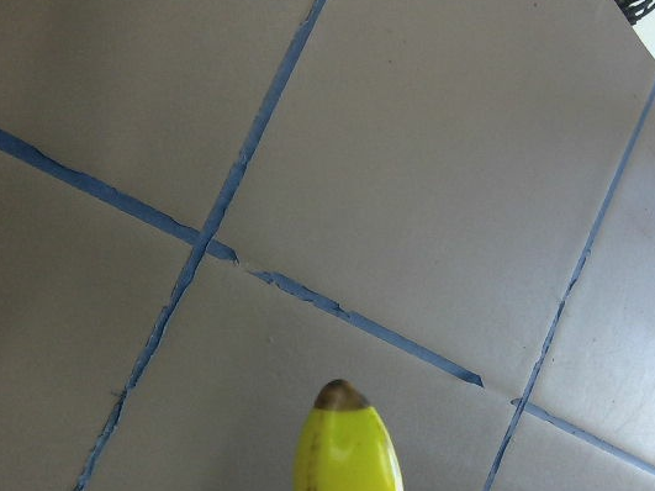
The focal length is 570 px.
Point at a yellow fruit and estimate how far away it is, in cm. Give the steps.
Position in the image: (348, 476)
Edges: (295, 466), (399, 466)
Size in pixels = 399 - 295 = 104 px
Physical size ~ 3.4 cm
Depth = focal length * physical size / size in pixels = 570 * 3.4 / 104 = 18.6 cm
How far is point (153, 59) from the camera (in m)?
0.340
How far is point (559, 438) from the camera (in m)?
0.641
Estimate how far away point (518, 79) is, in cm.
51.2
